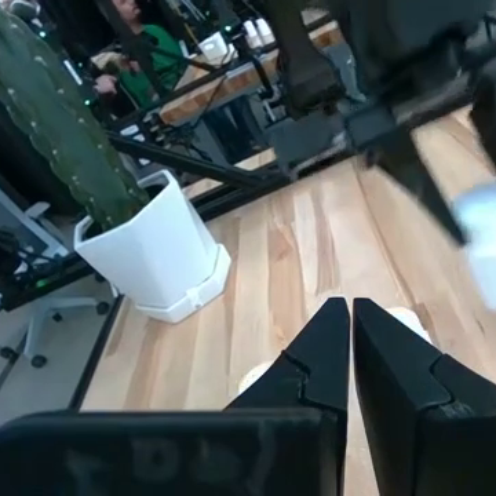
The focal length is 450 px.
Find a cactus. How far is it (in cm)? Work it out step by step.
Pixel: (29, 80)
Edge pixels: (22, 129), (77, 90)
Apparent size = √((77 − 22)² + (129 − 90)²) = 67 px
Real size ≈ 6.4 cm
Distance = focal length × real size / apparent size = 450 × 6.4 / 67 = 43.0 cm
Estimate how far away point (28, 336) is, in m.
2.475
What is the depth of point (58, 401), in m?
2.013
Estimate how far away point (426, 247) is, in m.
0.460
